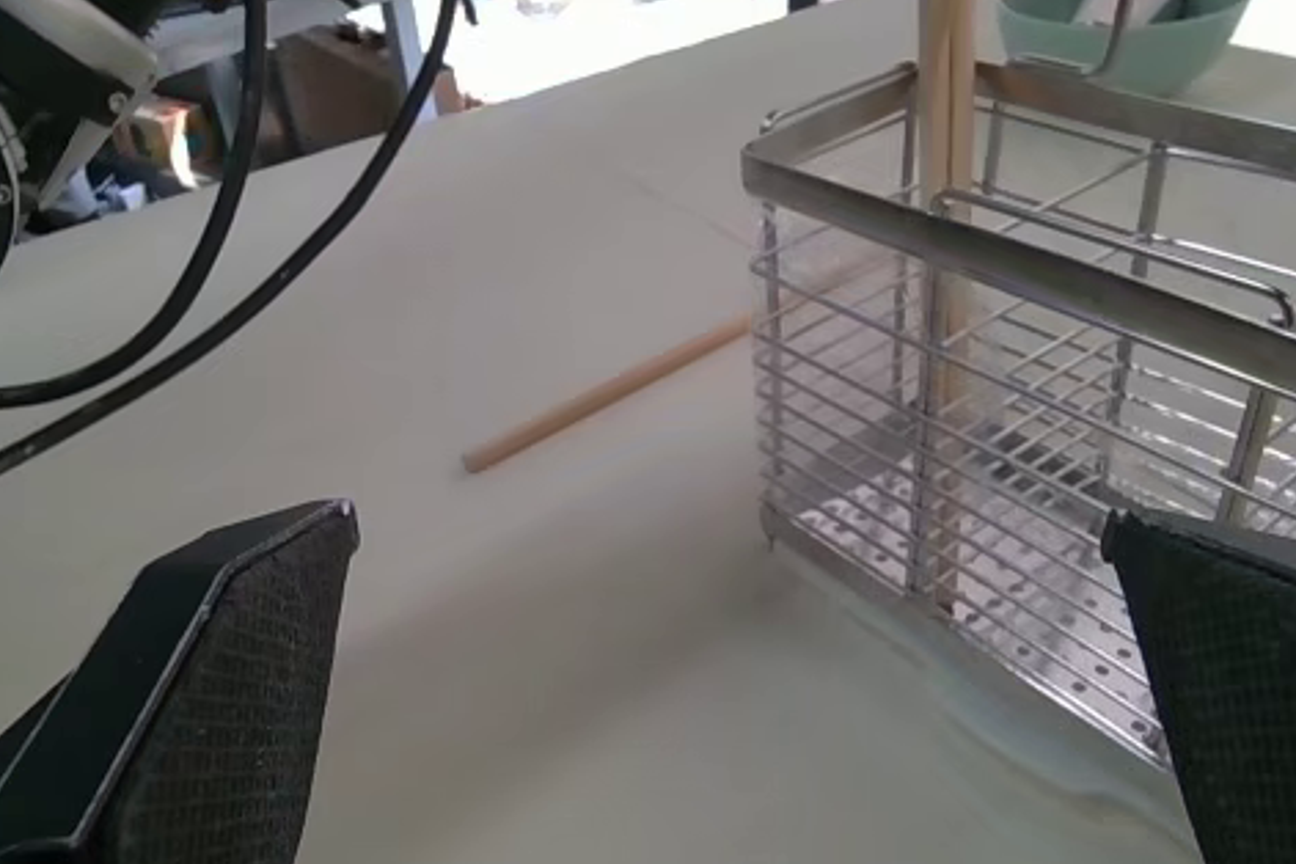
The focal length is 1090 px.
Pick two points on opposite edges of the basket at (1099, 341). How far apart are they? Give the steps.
Real size ≈ 16.3 cm
Endpoints: (1099, 86), (1099, 727)
Size in the image = 727 − 86 = 641 px
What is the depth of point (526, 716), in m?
0.321
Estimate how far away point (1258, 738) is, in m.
0.078
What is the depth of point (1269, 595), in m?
0.077
